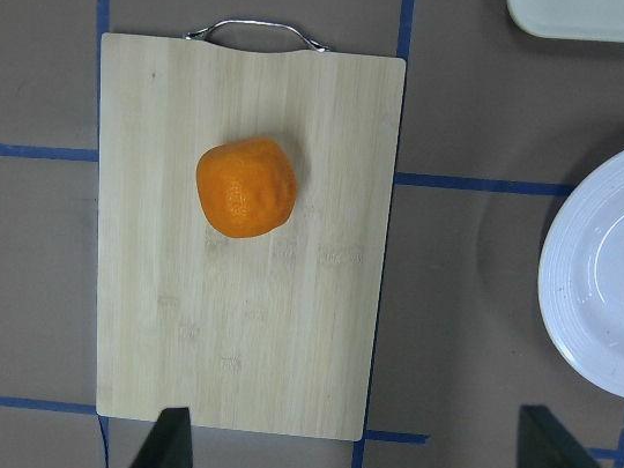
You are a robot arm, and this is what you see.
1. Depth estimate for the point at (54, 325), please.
48.6 cm.
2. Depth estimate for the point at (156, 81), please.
43.2 cm.
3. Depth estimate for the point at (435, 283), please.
46.7 cm.
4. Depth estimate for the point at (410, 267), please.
46.5 cm.
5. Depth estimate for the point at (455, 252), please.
46.1 cm.
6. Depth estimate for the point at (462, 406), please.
49.1 cm.
